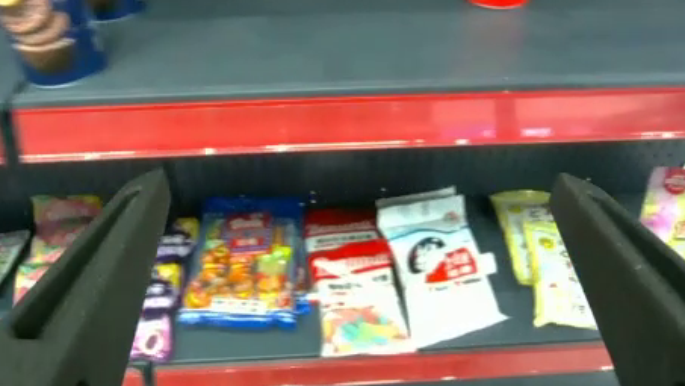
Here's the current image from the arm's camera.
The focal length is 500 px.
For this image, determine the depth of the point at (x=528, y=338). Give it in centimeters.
70cm

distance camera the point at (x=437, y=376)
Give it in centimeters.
69cm

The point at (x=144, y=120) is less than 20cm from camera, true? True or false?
False

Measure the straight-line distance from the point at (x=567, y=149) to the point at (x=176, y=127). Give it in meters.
0.68m

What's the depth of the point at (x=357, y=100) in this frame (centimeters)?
38cm

